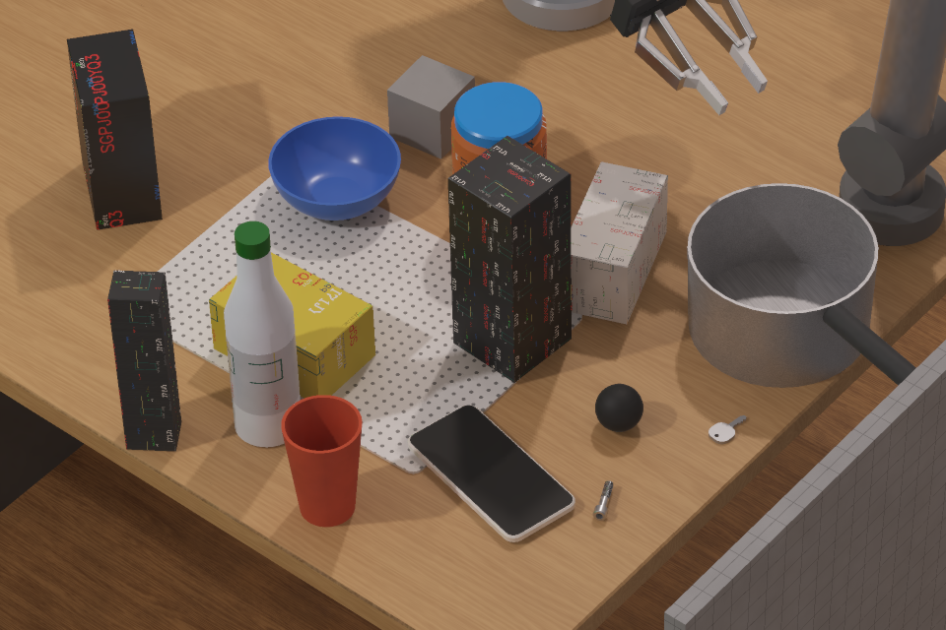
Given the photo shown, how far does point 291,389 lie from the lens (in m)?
3.206

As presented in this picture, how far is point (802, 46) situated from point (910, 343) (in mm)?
984

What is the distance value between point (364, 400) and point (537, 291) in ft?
0.610

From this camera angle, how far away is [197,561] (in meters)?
4.296

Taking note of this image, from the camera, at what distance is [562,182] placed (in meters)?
3.182

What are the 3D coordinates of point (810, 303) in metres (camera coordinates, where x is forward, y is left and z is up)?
(3.353, -0.308, 0.010)

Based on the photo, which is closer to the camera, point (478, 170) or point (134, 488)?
point (478, 170)

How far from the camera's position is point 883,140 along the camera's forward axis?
3.328m

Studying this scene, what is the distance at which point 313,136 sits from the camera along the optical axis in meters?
3.486

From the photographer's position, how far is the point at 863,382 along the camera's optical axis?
14.711 ft

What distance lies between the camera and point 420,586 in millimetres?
3122

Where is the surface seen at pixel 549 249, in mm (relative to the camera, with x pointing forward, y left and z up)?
(3221, -67, 58)

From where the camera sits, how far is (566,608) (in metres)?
3.100

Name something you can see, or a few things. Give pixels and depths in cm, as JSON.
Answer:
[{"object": "bowl", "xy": [334, 166], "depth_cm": 349.2}, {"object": "key", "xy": [724, 430], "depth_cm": 324.1}]

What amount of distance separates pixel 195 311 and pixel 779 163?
1.903 feet

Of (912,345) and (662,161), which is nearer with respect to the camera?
(662,161)

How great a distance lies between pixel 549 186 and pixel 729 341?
0.229 metres

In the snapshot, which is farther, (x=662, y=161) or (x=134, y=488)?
(x=134, y=488)
